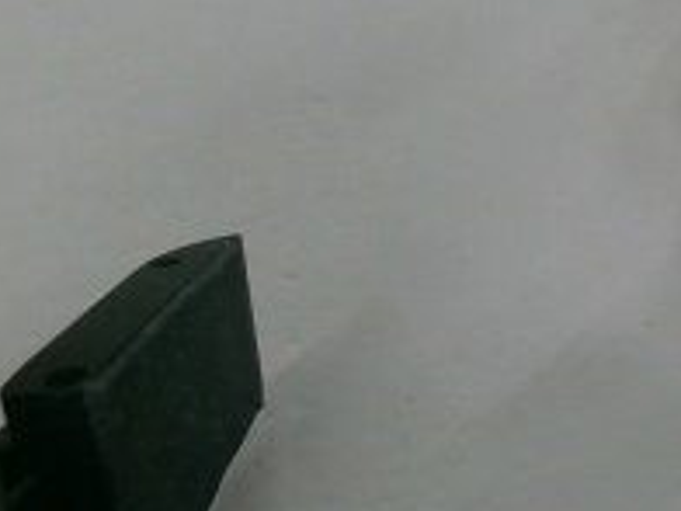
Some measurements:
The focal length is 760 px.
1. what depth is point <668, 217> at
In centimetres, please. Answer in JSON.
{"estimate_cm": 12.3}
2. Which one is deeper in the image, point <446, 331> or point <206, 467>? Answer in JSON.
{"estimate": "point <446, 331>"}
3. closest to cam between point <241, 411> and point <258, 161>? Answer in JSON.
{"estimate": "point <241, 411>"}
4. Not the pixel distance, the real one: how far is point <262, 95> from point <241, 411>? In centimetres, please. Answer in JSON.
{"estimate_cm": 6.6}
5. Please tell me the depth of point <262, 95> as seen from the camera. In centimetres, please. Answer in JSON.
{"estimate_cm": 14.4}
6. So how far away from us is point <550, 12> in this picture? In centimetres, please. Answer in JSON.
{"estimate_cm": 14.5}
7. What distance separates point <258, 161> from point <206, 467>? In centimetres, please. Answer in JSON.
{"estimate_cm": 6.3}
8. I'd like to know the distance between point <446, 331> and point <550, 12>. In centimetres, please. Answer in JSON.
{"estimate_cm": 6.9}
